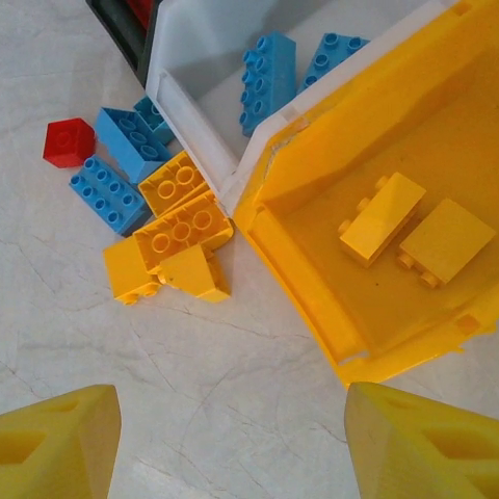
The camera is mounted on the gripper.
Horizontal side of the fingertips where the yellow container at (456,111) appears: right
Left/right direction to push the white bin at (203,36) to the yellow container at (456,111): right.
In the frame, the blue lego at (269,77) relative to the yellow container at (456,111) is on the left.
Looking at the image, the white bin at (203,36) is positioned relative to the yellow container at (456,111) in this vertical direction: up.
